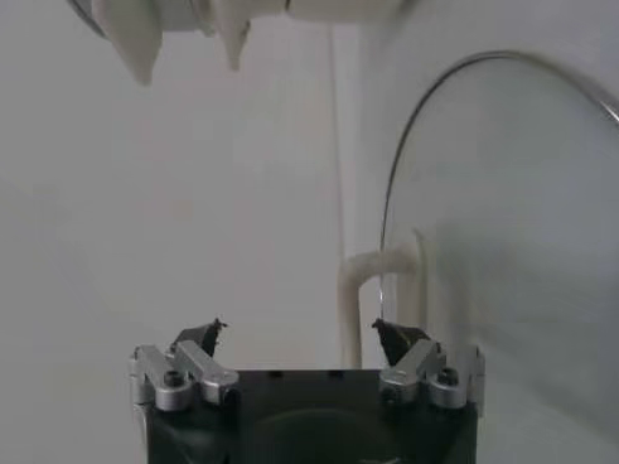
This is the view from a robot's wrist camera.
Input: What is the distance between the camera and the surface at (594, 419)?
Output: About 15.5 centimeters
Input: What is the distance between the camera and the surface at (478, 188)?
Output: About 22.4 centimeters
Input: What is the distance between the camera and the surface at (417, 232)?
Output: About 30.6 centimeters
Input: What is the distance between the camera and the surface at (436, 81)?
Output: About 26.0 centimeters
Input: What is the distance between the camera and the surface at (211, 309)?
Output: About 55.3 centimeters
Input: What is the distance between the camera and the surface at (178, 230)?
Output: About 53.8 centimeters
